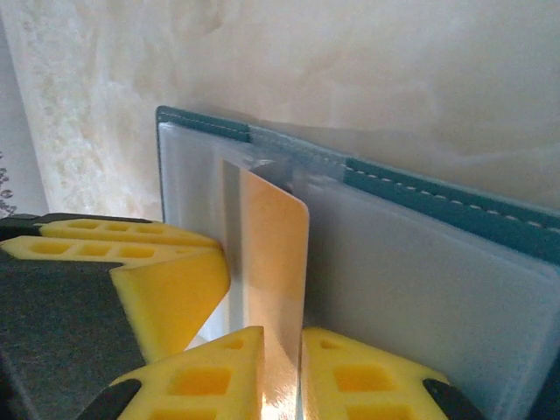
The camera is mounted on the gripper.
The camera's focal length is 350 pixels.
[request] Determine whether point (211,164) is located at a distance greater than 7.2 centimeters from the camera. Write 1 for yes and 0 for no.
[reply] 1
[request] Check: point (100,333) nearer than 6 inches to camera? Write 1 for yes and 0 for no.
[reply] 1
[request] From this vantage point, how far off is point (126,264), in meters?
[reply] 0.093 meters
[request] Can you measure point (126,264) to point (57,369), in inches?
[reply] 1.3 inches
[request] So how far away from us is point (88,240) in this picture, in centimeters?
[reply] 11.0 centimeters
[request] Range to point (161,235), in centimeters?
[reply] 12.5 centimeters
